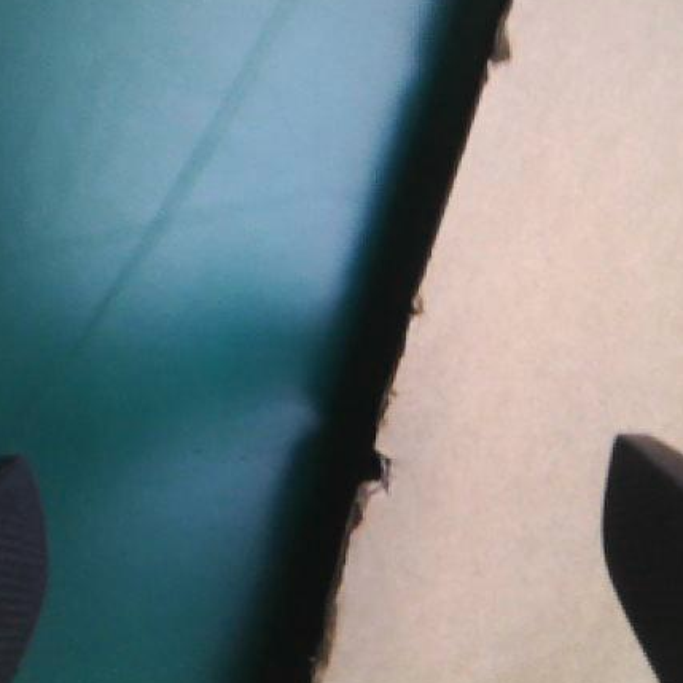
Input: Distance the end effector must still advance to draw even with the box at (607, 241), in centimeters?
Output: 7.5 cm forward.
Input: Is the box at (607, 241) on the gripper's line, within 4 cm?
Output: no
